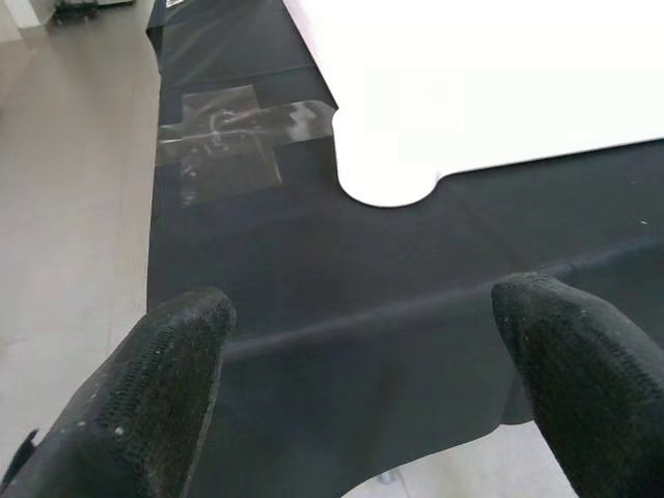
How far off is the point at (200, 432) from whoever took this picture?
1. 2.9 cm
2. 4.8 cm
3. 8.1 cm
3.
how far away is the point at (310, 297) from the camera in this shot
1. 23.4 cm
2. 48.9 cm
1.
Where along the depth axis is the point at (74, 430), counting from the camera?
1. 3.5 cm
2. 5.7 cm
2.
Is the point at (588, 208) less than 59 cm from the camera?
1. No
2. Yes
2.
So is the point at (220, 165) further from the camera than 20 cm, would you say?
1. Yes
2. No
1.
